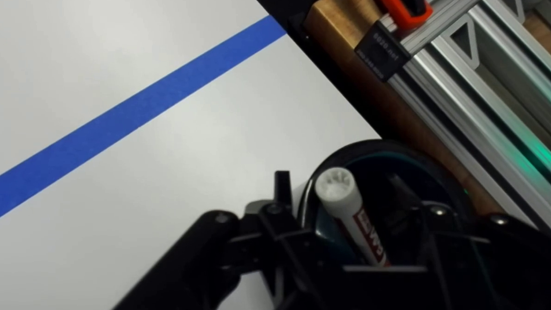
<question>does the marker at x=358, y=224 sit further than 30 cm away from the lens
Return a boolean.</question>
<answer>false</answer>
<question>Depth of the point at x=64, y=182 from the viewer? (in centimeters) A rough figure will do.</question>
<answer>Estimated at 23 cm.</answer>
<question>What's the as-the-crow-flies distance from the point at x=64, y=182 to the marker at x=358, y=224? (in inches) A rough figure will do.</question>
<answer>It's about 8 in.</answer>
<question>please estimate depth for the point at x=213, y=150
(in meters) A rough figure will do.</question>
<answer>0.26 m.</answer>
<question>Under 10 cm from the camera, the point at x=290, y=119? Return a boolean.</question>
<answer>false</answer>
